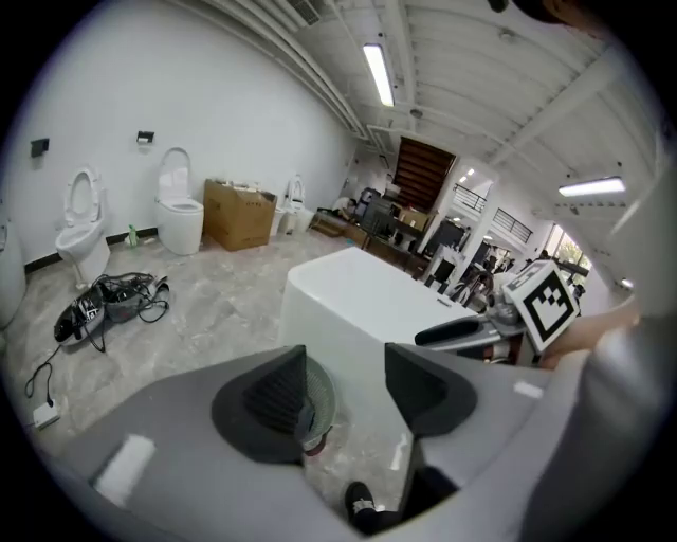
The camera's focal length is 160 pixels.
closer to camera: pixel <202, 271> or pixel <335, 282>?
That's pixel <335, 282>.
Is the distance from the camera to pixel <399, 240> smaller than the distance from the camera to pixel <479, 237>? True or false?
false
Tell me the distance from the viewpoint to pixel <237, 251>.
1.56 metres.
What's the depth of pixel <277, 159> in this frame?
2.15 metres or so.
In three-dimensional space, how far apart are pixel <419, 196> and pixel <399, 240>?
Roughly 1.85 metres in a straight line.
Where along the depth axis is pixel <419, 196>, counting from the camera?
4.07 metres.
